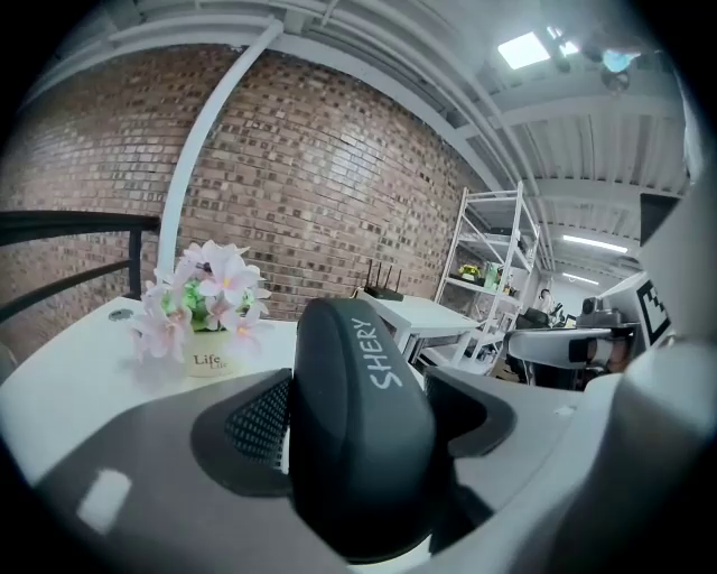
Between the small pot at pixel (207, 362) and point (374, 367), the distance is 0.259 metres.
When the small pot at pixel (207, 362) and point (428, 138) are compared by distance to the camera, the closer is the small pot at pixel (207, 362).
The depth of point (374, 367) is 0.080 metres.
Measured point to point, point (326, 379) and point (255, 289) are 0.213 metres apart.
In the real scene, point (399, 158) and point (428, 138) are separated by 0.456 metres, point to point.
